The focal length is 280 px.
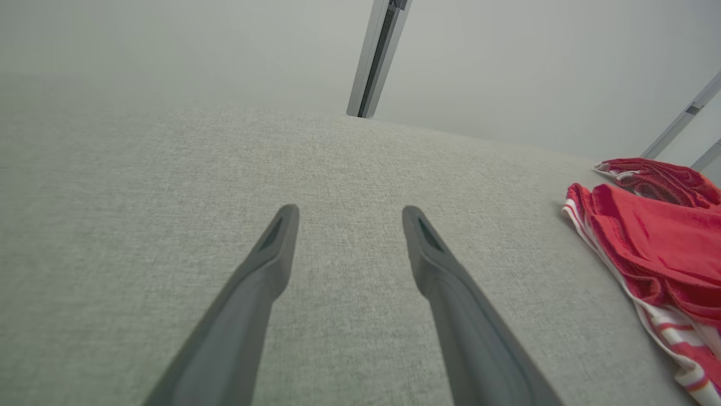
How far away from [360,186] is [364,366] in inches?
4.93

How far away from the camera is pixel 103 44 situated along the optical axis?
45.7 cm

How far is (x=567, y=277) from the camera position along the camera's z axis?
0.19 metres

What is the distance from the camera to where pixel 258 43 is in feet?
1.68

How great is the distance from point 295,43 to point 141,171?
1.478 feet

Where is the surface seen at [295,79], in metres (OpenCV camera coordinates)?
(-0.133, -0.237, 0.571)

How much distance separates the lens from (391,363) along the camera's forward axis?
11.9 centimetres

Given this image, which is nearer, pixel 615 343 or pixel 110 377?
pixel 110 377

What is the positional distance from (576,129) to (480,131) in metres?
0.33

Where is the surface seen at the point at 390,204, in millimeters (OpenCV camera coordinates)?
(23, 8, 204)

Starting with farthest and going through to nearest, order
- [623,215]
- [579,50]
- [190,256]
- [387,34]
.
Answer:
[579,50] > [387,34] > [623,215] > [190,256]

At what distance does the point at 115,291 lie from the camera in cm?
11.4

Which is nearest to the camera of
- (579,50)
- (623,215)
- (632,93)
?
(623,215)

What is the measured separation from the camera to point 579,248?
0.725 feet

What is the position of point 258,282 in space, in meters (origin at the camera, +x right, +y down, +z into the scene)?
(-0.027, 0.024, 0.073)

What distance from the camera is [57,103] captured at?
21.5cm

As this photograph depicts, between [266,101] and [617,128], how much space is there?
1.05 metres

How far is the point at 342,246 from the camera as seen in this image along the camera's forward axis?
0.16 meters

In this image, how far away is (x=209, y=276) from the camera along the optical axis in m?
0.13

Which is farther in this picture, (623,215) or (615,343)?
(623,215)

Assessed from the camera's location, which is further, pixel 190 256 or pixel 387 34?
pixel 387 34

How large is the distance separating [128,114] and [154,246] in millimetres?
157

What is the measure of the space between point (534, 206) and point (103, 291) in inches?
12.23
